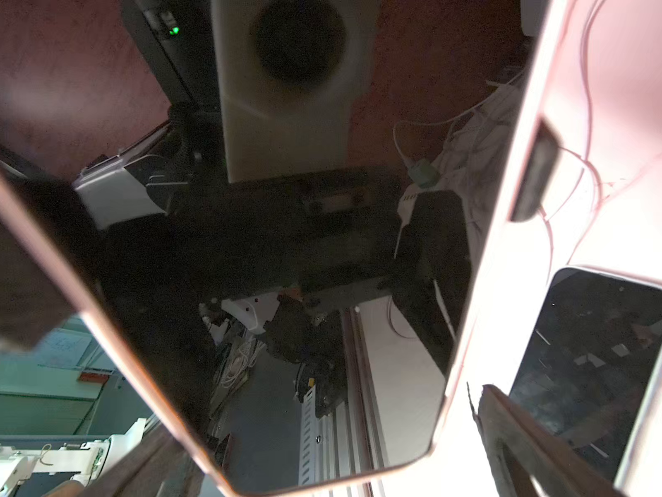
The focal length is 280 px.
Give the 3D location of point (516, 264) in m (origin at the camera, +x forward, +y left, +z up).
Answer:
(0.266, -0.183, -0.014)

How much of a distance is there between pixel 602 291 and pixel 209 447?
27.3cm

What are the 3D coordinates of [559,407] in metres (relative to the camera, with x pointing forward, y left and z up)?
(0.200, -0.169, -0.110)

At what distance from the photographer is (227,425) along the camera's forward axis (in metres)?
0.08

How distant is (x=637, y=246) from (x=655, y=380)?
9.2 cm

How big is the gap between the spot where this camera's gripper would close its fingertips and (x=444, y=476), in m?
0.23

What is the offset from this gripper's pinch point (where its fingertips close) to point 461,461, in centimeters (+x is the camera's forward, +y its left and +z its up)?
(14.8, -11.1, -12.6)

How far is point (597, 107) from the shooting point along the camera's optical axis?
25.9 cm

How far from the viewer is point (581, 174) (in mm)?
250

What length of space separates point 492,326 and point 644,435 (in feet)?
0.36

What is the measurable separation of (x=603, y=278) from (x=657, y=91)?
0.17 m

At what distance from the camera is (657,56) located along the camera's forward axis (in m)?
0.24

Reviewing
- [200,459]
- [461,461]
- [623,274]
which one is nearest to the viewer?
[200,459]

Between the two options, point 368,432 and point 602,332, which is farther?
point 602,332

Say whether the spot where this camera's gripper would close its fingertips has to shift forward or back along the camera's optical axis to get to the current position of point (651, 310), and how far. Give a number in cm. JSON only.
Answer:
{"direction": "forward", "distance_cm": 8.4}

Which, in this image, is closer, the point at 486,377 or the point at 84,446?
the point at 486,377

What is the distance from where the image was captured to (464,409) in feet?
0.84

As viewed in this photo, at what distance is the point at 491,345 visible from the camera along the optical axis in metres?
0.26

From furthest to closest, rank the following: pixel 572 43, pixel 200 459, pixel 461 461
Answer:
pixel 572 43, pixel 461 461, pixel 200 459

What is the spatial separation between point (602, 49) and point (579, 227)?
0.630 feet

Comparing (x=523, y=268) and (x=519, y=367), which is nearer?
(x=519, y=367)

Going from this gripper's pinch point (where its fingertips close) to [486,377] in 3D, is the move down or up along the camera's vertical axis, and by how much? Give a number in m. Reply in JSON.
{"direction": "down", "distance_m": 0.062}

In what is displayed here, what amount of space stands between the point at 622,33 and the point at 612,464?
14.40 inches

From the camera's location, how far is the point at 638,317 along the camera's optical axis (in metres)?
0.18

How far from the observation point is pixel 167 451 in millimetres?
73

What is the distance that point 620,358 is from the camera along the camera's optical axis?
184 mm

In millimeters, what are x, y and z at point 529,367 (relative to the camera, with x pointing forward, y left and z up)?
(221, -163, -91)
